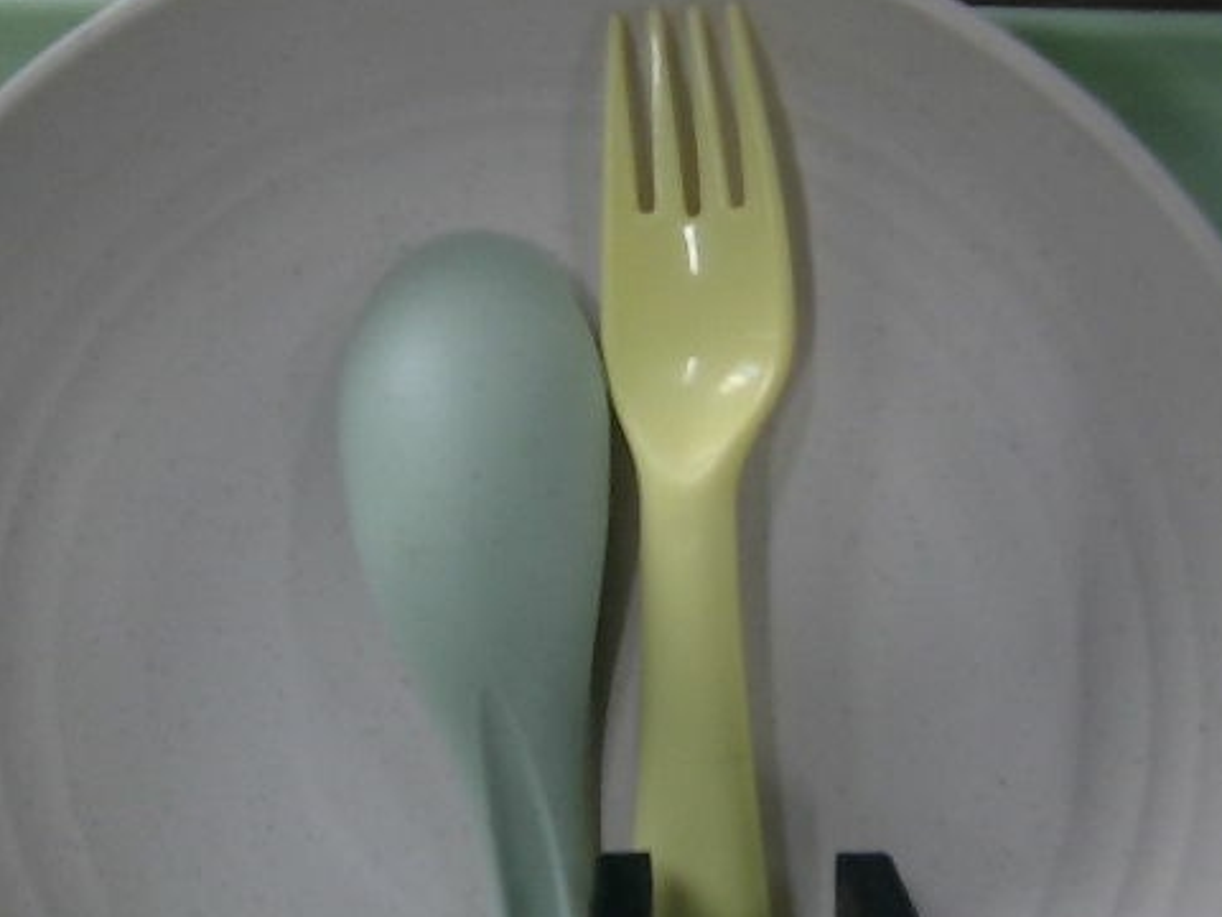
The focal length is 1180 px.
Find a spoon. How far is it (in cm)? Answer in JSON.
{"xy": [472, 403], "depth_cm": 15.0}
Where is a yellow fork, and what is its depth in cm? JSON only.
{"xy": [696, 289], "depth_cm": 15.4}
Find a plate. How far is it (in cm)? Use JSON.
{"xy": [154, 836], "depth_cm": 17.0}
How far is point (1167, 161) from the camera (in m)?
0.158
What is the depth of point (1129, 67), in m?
0.157
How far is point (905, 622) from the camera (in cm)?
16.0
